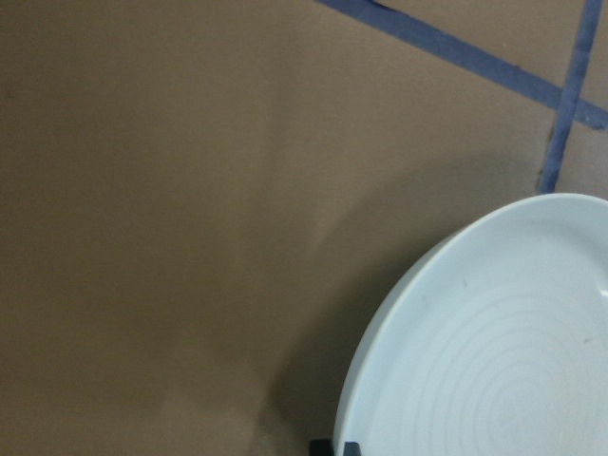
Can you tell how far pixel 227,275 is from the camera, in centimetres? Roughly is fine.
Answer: approx. 15 centimetres
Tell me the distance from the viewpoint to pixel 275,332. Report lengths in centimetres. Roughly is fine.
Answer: approx. 16 centimetres
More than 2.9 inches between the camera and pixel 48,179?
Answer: yes
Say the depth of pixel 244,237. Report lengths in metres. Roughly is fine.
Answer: approx. 0.15 metres
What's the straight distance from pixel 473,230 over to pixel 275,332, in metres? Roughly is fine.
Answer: approx. 0.08 metres
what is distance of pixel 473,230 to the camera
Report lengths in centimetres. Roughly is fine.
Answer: approx. 16 centimetres
